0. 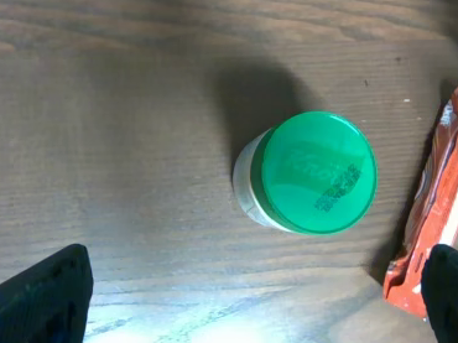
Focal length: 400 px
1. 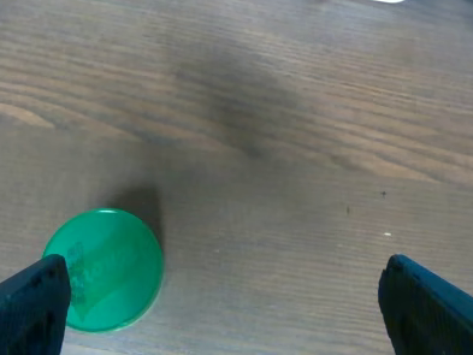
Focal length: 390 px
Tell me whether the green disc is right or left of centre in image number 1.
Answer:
left
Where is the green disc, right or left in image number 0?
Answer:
right
